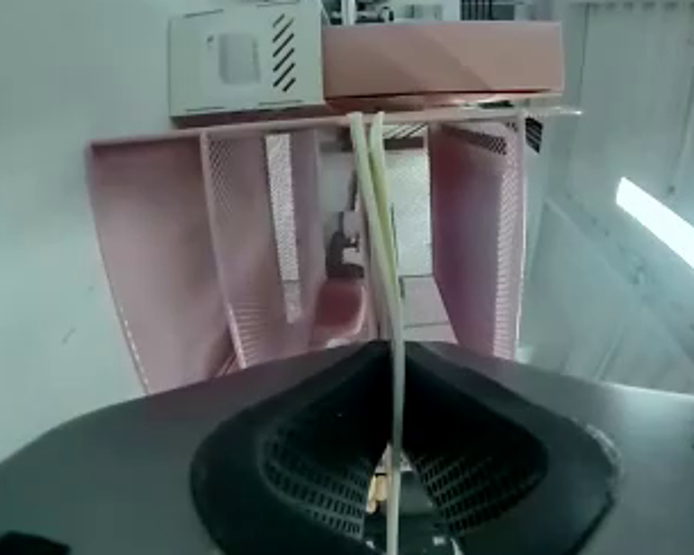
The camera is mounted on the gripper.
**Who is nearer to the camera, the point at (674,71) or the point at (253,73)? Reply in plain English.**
In the comparison between the point at (674,71) and the point at (253,73), the closer to the camera is the point at (253,73).

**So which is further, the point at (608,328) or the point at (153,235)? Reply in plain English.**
Of the point at (608,328) and the point at (153,235), the camera is farther from the point at (608,328).

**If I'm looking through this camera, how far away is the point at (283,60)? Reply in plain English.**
From the look of it, the point at (283,60) is 215 millimeters from the camera.

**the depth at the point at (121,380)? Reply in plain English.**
The distance from the camera to the point at (121,380) is 214 millimeters.

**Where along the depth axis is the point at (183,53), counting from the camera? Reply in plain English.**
Looking through the camera, the point at (183,53) is about 217 millimeters away.

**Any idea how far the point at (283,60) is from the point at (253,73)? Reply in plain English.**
The estimated distance from the point at (253,73) to the point at (283,60) is 25 millimeters.

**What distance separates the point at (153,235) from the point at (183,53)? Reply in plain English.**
The estimated distance from the point at (183,53) to the point at (153,235) is 141 millimeters.

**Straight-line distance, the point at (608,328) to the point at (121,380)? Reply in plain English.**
The real-world distance between the point at (608,328) and the point at (121,380) is approximately 3465 millimeters.

